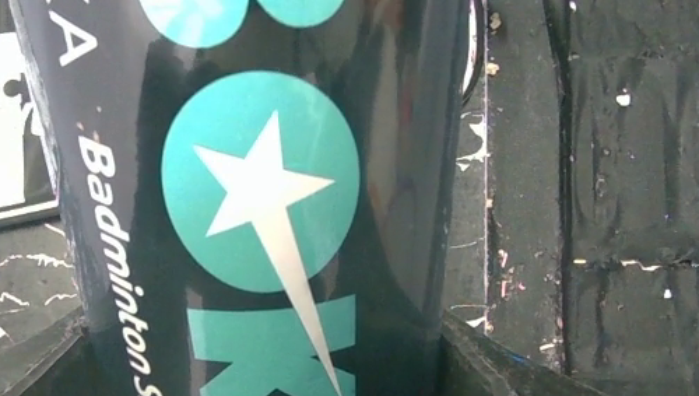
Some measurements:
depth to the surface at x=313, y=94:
2.7 inches.
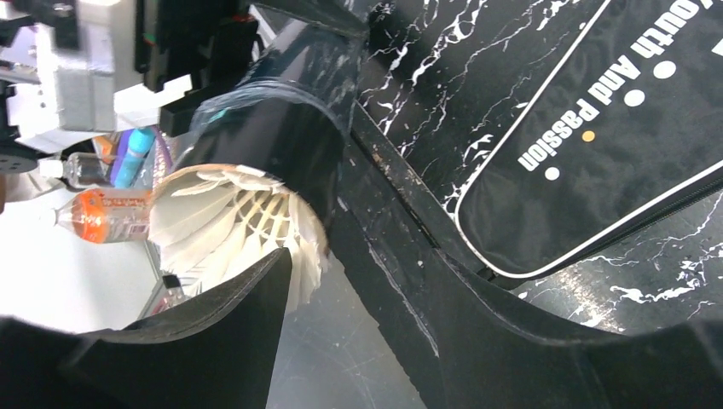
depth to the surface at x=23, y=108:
15.4 inches.
